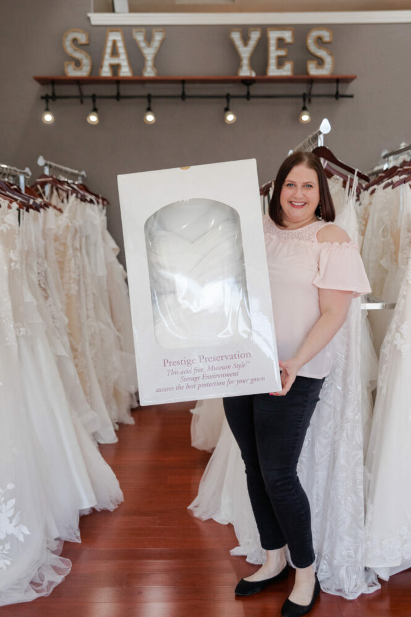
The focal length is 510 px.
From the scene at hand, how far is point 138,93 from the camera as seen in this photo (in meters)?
4.53

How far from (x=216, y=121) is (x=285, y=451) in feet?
12.2

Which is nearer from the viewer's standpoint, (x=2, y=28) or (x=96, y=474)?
(x=96, y=474)

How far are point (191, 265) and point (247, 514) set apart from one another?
1217mm

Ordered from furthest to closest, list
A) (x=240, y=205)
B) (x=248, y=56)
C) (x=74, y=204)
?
1. (x=248, y=56)
2. (x=74, y=204)
3. (x=240, y=205)

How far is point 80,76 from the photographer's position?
4352mm

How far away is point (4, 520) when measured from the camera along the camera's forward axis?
5.82 ft

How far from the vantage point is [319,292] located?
4.96ft

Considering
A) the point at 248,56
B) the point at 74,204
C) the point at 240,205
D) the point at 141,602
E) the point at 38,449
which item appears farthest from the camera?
the point at 248,56

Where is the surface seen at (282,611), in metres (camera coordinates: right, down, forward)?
(0.25, 0.98, 1.64)

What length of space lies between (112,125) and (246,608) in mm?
4014

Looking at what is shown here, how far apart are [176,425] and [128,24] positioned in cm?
340

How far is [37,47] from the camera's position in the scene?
14.6 ft

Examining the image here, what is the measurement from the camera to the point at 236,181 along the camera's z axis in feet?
4.33

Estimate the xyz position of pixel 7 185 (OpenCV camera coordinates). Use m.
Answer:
(-0.94, -0.59, 2.42)

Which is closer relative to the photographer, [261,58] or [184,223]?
[184,223]

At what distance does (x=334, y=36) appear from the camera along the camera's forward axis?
4.45 meters

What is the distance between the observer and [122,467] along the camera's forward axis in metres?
2.91

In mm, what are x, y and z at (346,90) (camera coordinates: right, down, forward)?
(1247, -1929, 4511)

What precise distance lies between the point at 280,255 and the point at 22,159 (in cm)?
373

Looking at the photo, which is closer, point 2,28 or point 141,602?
point 141,602

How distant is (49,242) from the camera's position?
9.32 feet

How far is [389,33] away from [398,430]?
4.03m
